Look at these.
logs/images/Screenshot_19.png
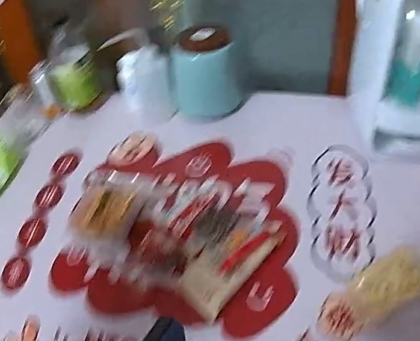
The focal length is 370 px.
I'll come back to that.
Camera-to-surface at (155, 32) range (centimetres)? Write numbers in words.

Sixty-six centimetres

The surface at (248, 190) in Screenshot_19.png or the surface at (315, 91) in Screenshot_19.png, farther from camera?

The surface at (315, 91) in Screenshot_19.png

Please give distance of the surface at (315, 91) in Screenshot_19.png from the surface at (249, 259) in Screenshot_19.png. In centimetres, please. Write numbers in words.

Forty-one centimetres

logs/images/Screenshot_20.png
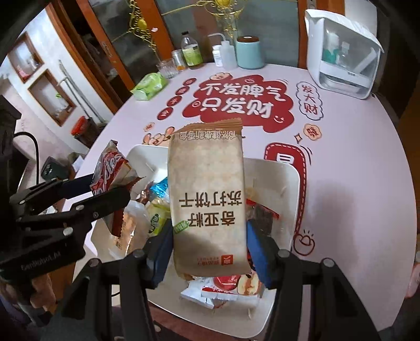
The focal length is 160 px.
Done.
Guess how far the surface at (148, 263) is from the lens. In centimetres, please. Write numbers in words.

Seven centimetres

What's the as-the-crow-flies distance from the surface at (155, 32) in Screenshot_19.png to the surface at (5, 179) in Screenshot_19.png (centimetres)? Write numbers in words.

Thirty-eight centimetres

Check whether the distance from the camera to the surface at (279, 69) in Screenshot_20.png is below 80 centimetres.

Yes

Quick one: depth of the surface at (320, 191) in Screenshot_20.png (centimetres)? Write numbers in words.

Twenty-six centimetres

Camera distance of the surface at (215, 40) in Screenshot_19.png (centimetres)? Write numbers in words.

Fifty-five centimetres

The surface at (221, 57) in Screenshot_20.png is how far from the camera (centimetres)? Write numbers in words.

Fifty-one centimetres

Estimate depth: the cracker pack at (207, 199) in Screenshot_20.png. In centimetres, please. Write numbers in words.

Eleven centimetres

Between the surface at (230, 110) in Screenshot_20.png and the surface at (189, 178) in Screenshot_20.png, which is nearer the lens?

The surface at (189, 178) in Screenshot_20.png

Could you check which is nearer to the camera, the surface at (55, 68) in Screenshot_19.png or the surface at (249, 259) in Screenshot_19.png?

The surface at (249, 259) in Screenshot_19.png

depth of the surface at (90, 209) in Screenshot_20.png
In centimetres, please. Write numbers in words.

Nine centimetres

